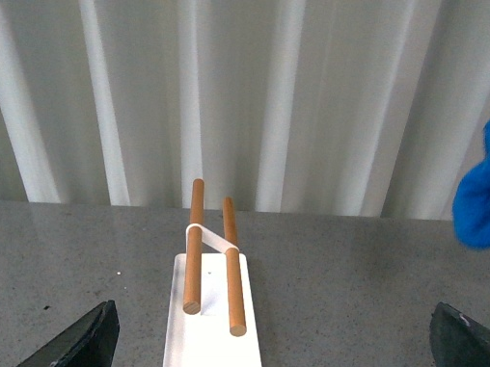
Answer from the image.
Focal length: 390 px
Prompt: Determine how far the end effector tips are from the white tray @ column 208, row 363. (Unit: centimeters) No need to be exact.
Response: Approximately 34 cm.

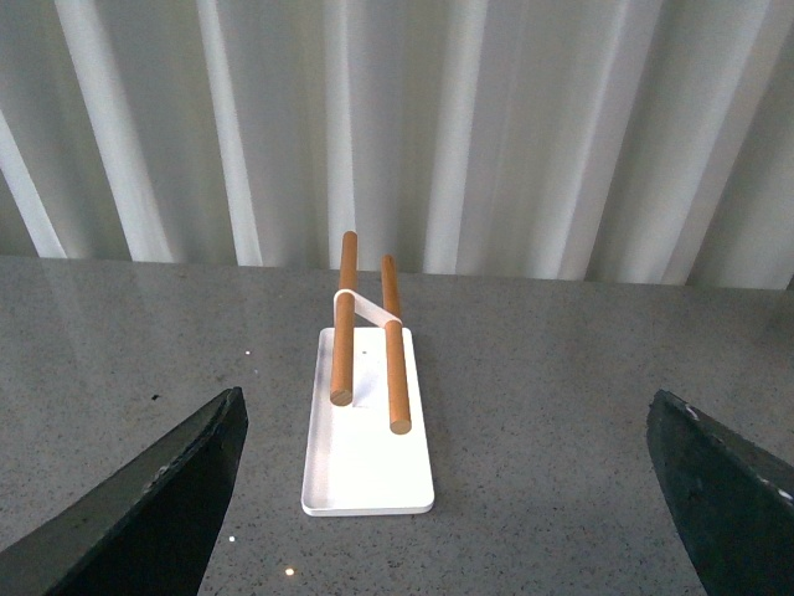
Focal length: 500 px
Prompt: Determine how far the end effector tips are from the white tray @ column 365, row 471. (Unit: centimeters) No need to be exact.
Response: Approximately 34 cm.

